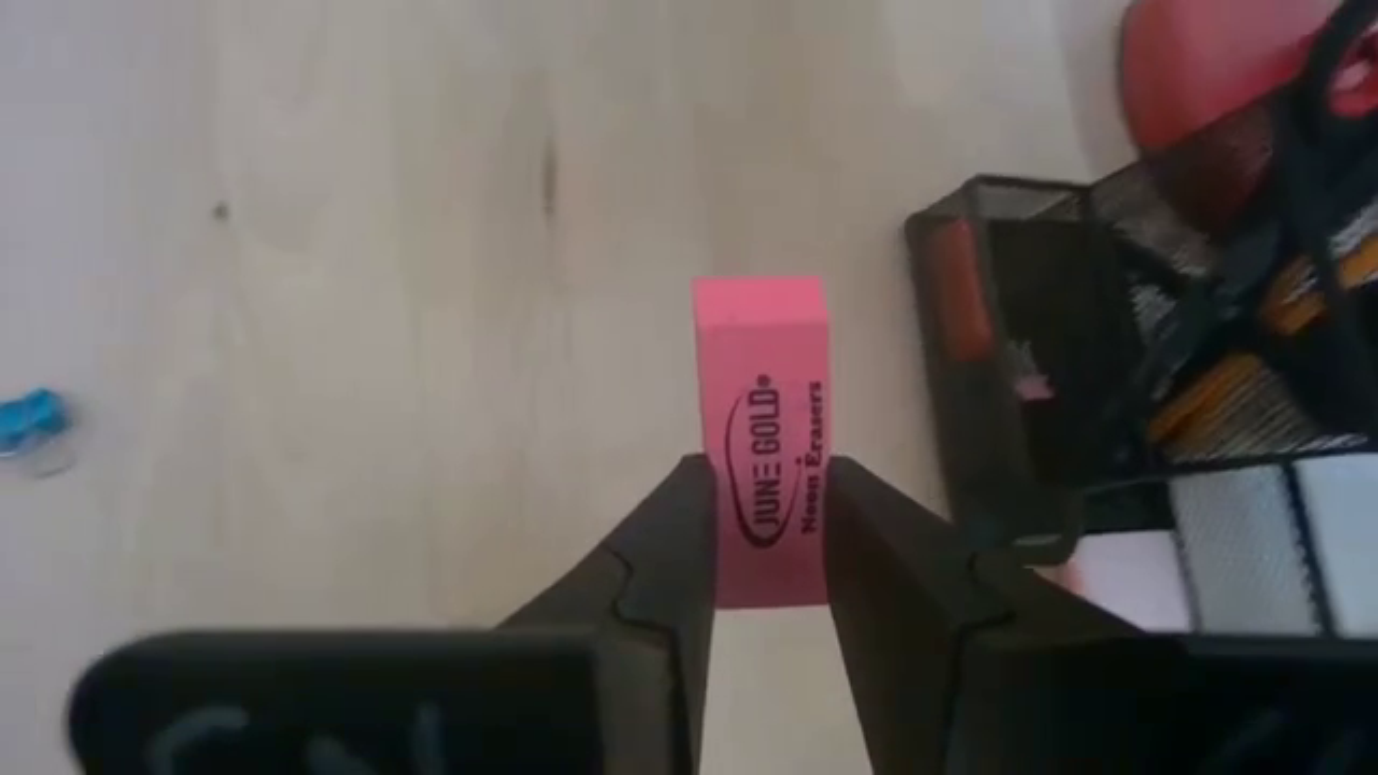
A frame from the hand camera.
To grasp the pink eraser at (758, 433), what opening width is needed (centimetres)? about 1.8 cm
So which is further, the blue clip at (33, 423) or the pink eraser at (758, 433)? the blue clip
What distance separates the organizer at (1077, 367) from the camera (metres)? about 0.254 m
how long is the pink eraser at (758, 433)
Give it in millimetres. about 50 mm
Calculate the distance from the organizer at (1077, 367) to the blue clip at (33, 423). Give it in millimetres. about 306 mm
